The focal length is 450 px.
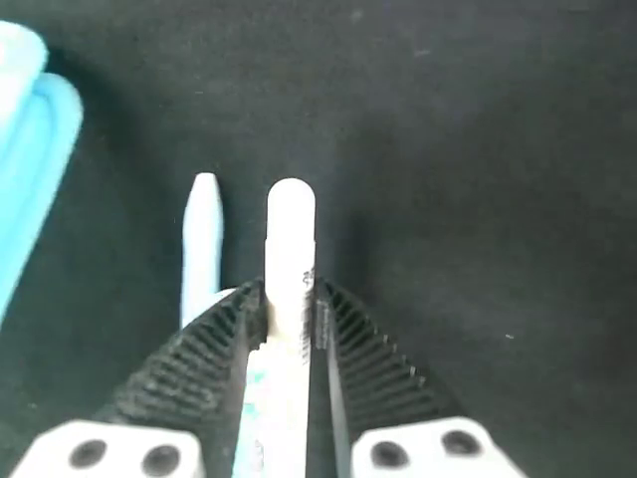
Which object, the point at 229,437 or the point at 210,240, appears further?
the point at 210,240

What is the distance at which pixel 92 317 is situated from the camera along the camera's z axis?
0.530 feet

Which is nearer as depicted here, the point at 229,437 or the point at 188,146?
the point at 229,437

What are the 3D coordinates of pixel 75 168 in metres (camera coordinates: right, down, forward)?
(-0.076, -0.021, 0.146)

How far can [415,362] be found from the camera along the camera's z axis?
0.10 meters

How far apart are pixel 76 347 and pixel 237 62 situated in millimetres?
117

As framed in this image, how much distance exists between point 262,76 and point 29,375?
14.1 cm

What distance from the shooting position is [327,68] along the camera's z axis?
13.1cm

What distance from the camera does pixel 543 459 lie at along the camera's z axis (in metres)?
0.17

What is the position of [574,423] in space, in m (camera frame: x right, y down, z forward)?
(0.094, 0.067, 0.161)

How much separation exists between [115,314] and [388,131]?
113mm

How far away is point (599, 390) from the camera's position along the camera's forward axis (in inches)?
6.18

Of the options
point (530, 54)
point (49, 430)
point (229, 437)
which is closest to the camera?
point (229, 437)

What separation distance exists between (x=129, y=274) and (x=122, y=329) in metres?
0.02

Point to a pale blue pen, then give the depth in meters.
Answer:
[201,234], 0.143 meters

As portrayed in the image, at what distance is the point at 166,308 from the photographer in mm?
159

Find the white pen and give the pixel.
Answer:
(291, 229)

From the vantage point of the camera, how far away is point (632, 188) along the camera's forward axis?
0.446ft

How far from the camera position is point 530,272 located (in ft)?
0.48
